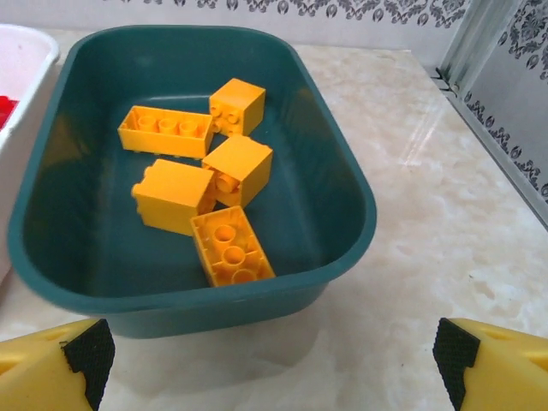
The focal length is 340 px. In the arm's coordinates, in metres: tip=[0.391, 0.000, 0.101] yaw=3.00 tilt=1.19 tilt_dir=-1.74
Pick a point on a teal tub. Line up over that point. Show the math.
Teal tub: pixel (338, 202)
Going straight down, the gripper lands at: (258, 410)
Error right in the image ≈ 0.041 m
Error up in the image ≈ 0.098 m
Image right, in the arm's axes = (cos(yaw), sin(yaw)) = (cos(3.00), sin(3.00)) = (-0.990, 0.141)
Image up, in the arm's axes = (-sin(yaw), cos(yaw)) = (-0.141, -0.990)
Move = error right × image right + error up × image up = 0.041 × (-0.990, 0.141) + 0.098 × (-0.141, -0.990) = (-0.054, -0.091) m
Target = tip + move = (0.391, 0.000) + (-0.054, -0.091) = (0.337, -0.091) m
Length of the move = √((-0.054)² + (-0.091)²) = 0.106 m
Already lined up (within 0.02 m)? 0.106 ≥ 0.02, so no
